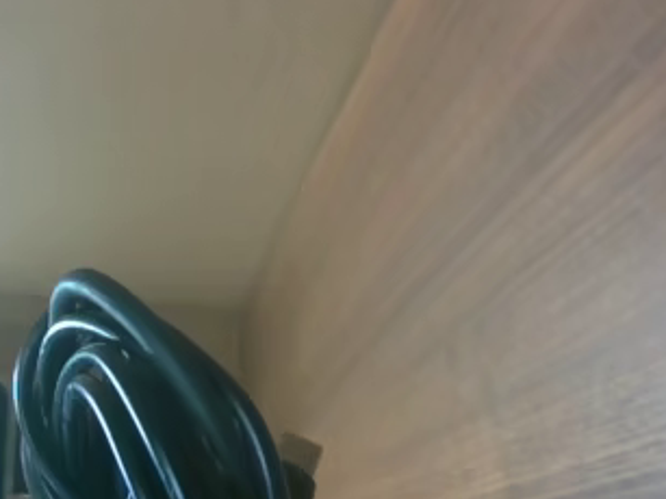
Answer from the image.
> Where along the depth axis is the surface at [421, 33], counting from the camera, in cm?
The depth is 52.0 cm.
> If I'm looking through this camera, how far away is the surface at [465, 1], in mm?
It's about 465 mm away.
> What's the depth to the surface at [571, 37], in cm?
About 35.9 cm.
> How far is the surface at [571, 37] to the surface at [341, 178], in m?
My estimate is 0.322 m.
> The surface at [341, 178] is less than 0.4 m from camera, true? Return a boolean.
False
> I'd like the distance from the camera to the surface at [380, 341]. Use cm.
It's 54.7 cm away.
